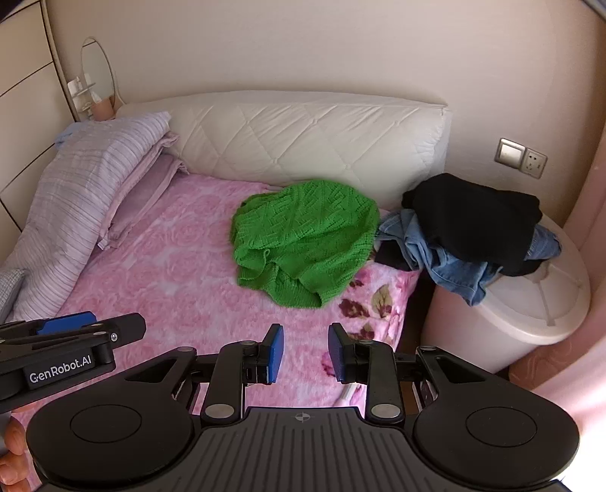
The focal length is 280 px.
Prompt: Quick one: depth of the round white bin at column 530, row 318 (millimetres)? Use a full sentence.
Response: Relative to the camera, the round white bin at column 530, row 318 sits at a depth of 468 mm.

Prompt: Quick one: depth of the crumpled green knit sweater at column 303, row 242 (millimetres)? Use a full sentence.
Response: Relative to the camera, the crumpled green knit sweater at column 303, row 242 sits at a depth of 672 mm.

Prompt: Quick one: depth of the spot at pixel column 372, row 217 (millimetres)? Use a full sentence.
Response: Relative to the camera, the spot at pixel column 372, row 217 sits at a depth of 671 mm.

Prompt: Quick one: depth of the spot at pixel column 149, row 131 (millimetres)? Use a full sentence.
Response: Relative to the camera, the spot at pixel column 149, row 131 sits at a depth of 779 mm.

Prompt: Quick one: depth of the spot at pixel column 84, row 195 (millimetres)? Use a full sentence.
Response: Relative to the camera, the spot at pixel column 84, row 195 sits at a depth of 654 mm.

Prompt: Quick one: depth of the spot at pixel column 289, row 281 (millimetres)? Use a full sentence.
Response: Relative to the camera, the spot at pixel column 289, row 281 sits at a depth of 623 mm.

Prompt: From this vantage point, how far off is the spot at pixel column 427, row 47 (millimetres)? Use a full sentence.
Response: The scene depth at the spot at pixel column 427, row 47 is 551 mm.

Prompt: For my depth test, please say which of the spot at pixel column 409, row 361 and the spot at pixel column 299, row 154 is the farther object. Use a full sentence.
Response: Between the spot at pixel column 409, row 361 and the spot at pixel column 299, row 154, the more distant from the lens is the spot at pixel column 299, row 154.

